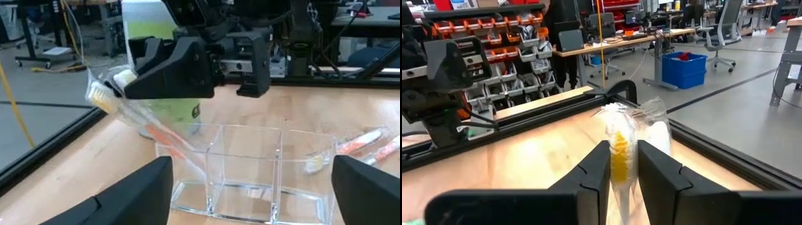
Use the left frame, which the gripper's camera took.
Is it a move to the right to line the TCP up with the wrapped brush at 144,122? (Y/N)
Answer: N.
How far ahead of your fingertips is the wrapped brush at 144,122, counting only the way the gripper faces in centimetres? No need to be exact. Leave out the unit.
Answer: 18
